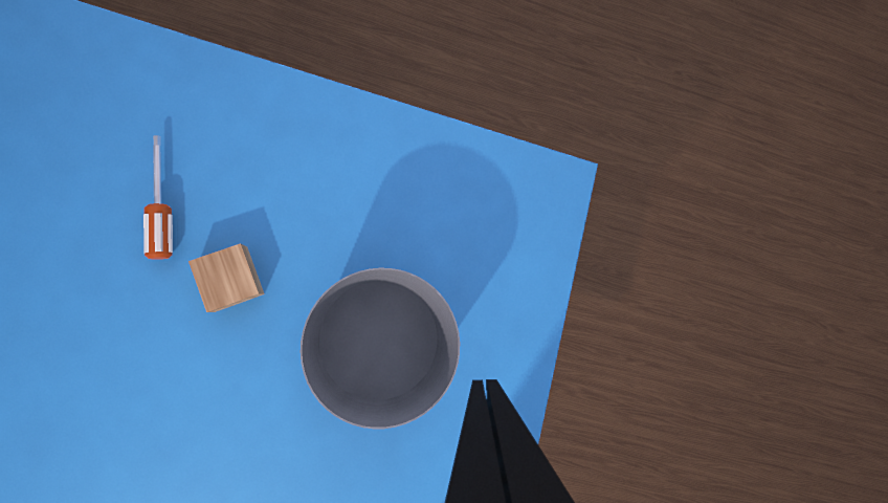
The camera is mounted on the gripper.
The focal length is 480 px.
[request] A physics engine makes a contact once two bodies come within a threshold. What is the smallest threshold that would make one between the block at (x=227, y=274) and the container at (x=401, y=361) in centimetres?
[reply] Approximately 6.1 centimeters.
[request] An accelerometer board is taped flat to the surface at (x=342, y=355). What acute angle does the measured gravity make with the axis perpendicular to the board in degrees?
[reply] Approximately 0°.
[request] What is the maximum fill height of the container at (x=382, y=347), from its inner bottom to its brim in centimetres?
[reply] Approximately 8.3 centimeters.
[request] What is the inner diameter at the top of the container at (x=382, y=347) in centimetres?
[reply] Approximately 13.2 centimeters.
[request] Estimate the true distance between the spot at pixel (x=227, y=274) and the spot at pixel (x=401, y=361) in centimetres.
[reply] Approximately 18.9 centimeters.
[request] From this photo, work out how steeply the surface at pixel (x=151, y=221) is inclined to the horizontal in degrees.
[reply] Approximately 8°.
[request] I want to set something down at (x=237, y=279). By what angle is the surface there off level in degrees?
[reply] Approximately 0°.
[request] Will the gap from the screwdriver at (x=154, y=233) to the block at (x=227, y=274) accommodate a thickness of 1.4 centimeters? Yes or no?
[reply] Yes.
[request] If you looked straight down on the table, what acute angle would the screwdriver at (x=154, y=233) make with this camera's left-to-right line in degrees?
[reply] Approximately 86°.
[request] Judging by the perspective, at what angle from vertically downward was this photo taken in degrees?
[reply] Approximately 11°.
